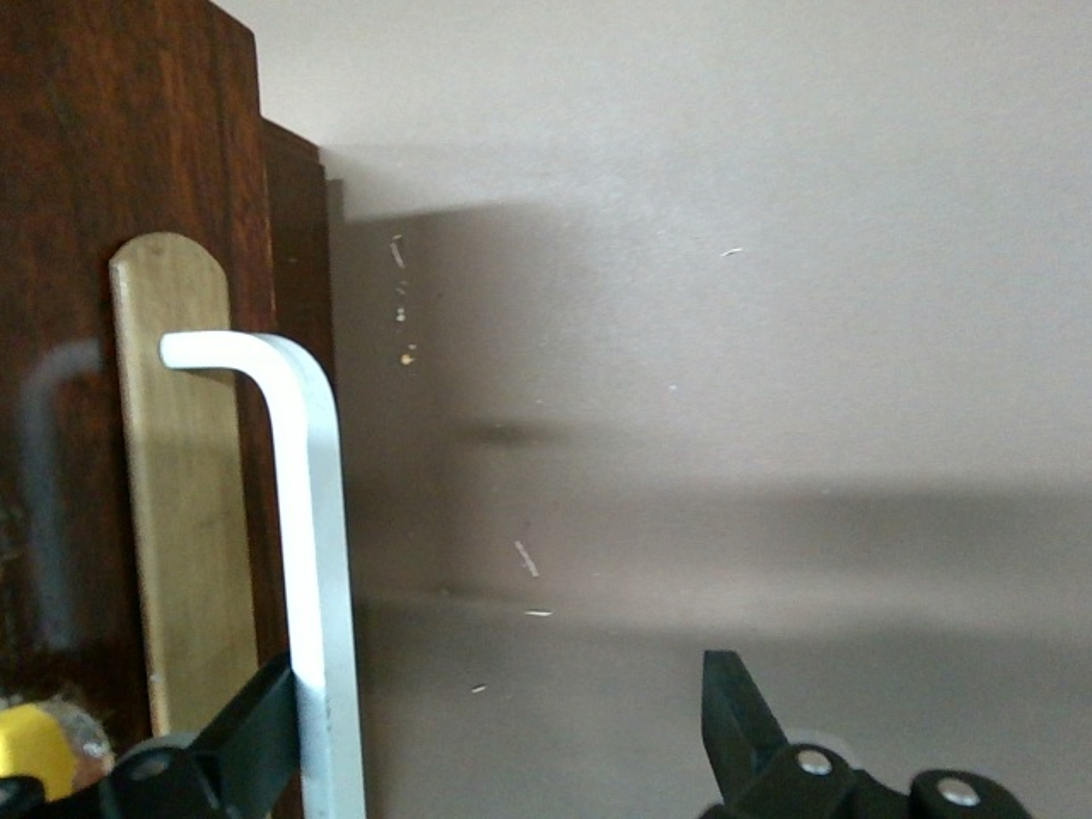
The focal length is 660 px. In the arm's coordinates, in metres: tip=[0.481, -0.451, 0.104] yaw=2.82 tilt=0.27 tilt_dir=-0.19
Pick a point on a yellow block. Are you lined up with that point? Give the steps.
Yellow block: pixel (36, 749)
Where the gripper would land: (599, 534)
Error right in the image ~ -0.079 m
Error up in the image ~ 0.002 m
Image right, in the arm's axes = (cos(yaw), sin(yaw)) = (cos(2.82), sin(2.82)) = (-0.949, 0.316)
Image up, in the arm's axes = (-sin(yaw), cos(yaw)) = (-0.316, -0.949)
Move = error right * image right + error up * image up = -0.079 * (-0.949, 0.316) + 0.002 * (-0.316, -0.949) = (0.074, -0.027) m
Target = tip + move = (0.481, -0.451) + (0.074, -0.027) = (0.555, -0.478) m
Distance to move = sqrt(0.074**2 + (-0.027)**2) = 0.079 m
Lined up (within 0.02 m)? 0.079 >= 0.02, so no
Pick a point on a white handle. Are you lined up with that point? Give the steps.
White handle: pixel (294, 384)
Where the gripper would land: (599, 534)
Error right in the image ~ -0.036 m
Error up in the image ~ 0.072 m
Image right, in the arm's axes = (cos(yaw), sin(yaw)) = (cos(2.82), sin(2.82)) = (-0.949, 0.316)
Image up, in the arm's axes = (-sin(yaw), cos(yaw)) = (-0.316, -0.949)
Move = error right * image right + error up * image up = -0.036 * (-0.949, 0.316) + 0.072 * (-0.316, -0.949) = (0.011, -0.080) m
Target = tip + move = (0.481, -0.451) + (0.011, -0.080) = (0.492, -0.531) m
Distance to move = sqrt(0.011**2 + (-0.080)**2) = 0.081 m
Lined up (within 0.02 m)? 0.081 >= 0.02, so no
